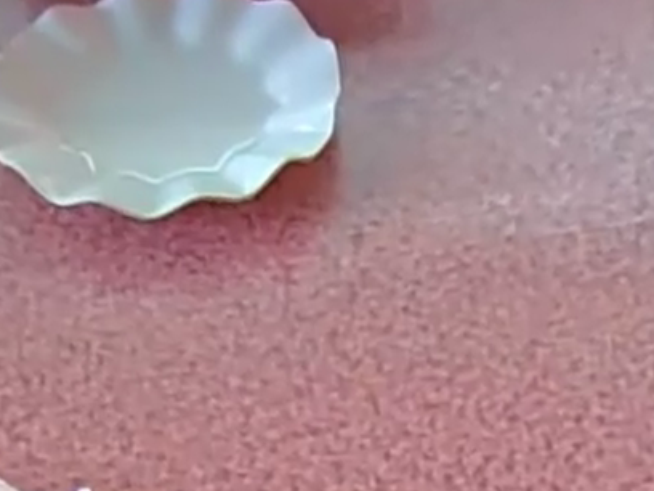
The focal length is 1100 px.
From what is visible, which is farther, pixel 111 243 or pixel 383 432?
pixel 111 243

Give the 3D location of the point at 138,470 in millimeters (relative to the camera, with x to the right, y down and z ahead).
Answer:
(-79, 94, 449)

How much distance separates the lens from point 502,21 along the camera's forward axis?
0.661m

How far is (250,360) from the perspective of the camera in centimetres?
48.9

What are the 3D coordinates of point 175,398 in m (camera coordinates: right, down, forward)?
(-0.066, 0.067, 0.474)

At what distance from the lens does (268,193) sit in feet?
1.835

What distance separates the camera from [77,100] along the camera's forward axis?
0.585 m

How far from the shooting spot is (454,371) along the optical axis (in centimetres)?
48.5

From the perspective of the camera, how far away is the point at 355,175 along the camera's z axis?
22.49 inches

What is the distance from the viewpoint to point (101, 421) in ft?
1.526

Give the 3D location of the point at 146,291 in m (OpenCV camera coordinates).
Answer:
(-0.085, 0.022, 0.514)

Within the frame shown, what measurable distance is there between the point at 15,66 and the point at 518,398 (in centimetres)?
31.7

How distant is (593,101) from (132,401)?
0.302 meters

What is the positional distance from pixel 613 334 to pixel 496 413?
2.75 inches

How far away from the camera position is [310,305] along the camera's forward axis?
51.0 cm

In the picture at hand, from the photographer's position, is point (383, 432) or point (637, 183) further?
point (637, 183)

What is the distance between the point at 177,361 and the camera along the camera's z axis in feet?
1.600

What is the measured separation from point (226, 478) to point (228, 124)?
0.220 m

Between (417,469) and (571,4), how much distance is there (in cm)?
33.8

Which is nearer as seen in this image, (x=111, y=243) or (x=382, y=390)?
(x=382, y=390)

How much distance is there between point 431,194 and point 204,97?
0.138 metres
